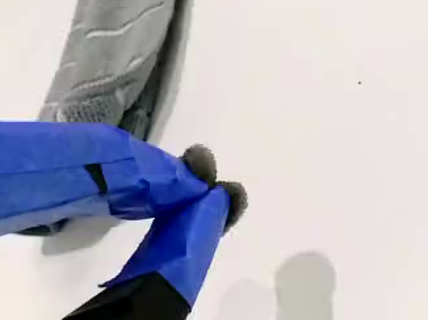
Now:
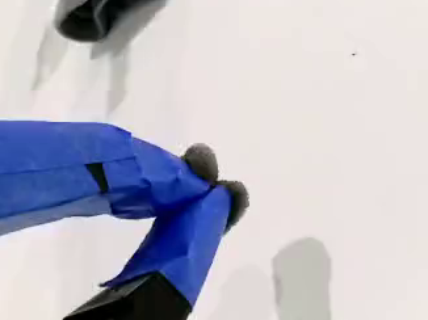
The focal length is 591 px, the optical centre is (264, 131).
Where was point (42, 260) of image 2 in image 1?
[45, 267]
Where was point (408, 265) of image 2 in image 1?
[411, 292]
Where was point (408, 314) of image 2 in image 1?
out of view
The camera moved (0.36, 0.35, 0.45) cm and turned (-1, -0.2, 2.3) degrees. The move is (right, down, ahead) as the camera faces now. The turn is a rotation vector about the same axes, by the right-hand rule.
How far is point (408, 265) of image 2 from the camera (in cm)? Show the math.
Same point in image 1: (411, 292)
Lens distortion: small
Without the rotation = (411, 292) rotated by (1, 0.2, -2.3) degrees = (419, 275)
Shift in x = 419 - 408 = 11 px
Pixels from centre = 419 - 264 = 155 px
Depth = (focal length * move right - pixels from centre * move ahead) / shift = (591 * 0.36 - 155 * 0.45) / 11 = (212.76 - 69.75) / 11 = 143.01 / 11 = 13.0 cm
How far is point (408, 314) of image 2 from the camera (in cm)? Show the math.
Same point in image 1: out of view, so can't triangulate
Depth ~ 12.8 cm
